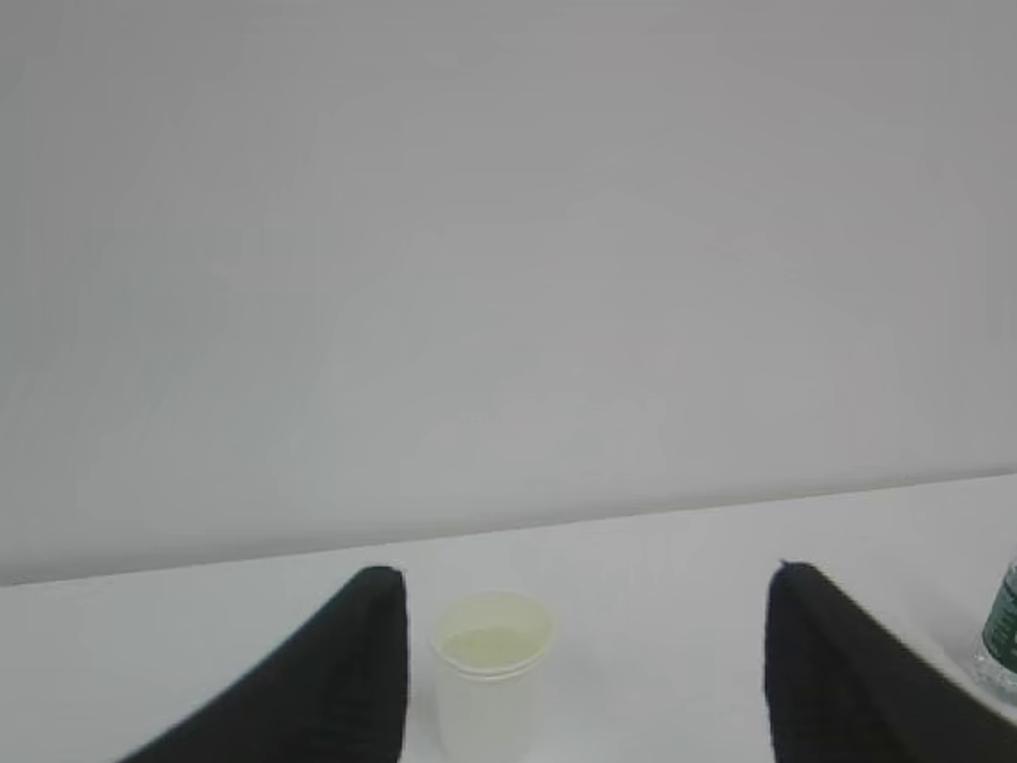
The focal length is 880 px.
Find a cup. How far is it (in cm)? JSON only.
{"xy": [490, 635], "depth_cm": 53.6}
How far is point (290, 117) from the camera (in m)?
0.597
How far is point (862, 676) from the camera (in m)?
0.088
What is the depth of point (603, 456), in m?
0.795
